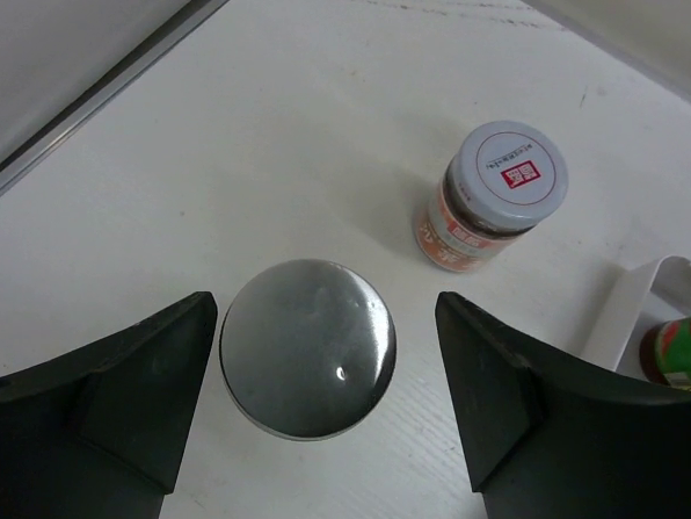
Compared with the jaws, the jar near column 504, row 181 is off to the right.
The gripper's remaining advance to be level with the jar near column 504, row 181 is 9.7 centimetres.
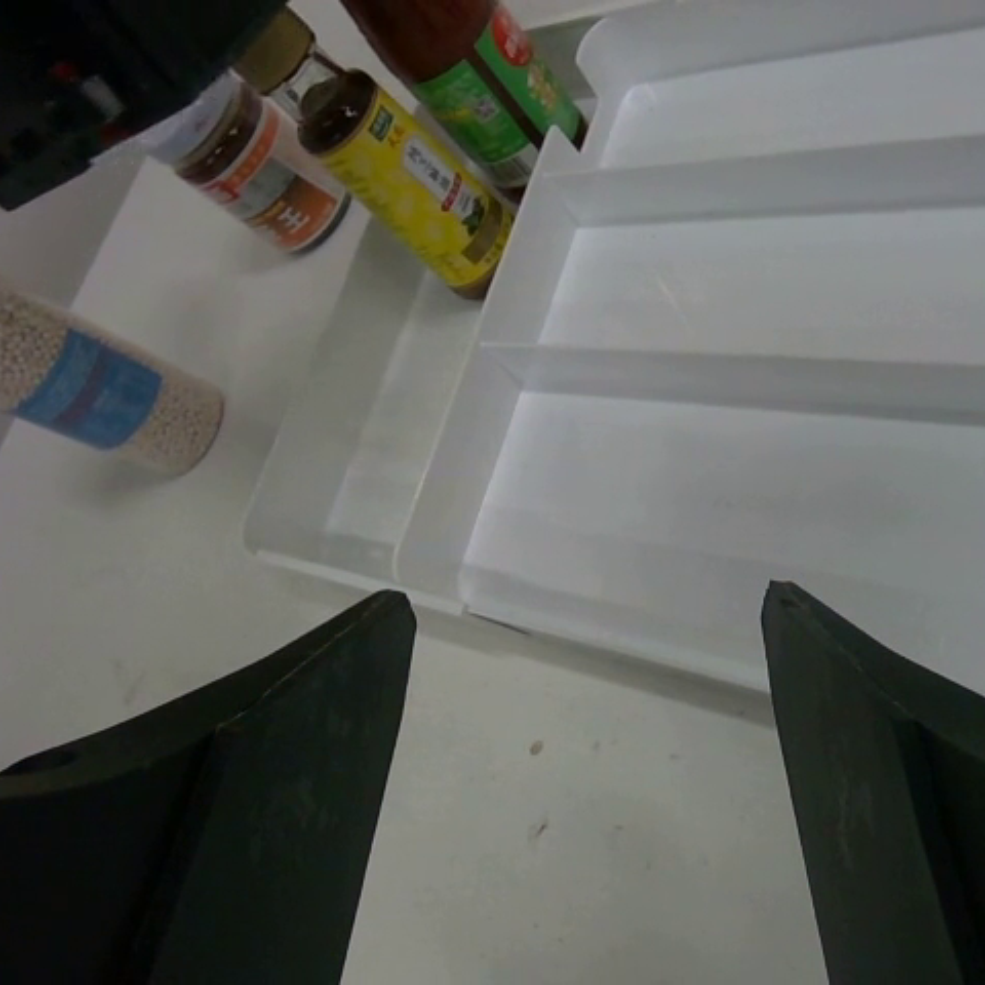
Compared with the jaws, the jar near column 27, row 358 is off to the left.
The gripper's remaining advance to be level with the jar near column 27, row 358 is 21.0 centimetres.
